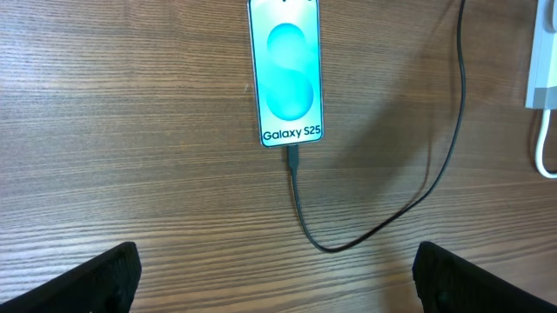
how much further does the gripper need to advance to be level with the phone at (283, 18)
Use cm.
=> 23.2
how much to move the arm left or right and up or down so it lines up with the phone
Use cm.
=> right 0.4; up 7.3
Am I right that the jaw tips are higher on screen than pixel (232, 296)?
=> yes
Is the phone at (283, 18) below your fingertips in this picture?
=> no
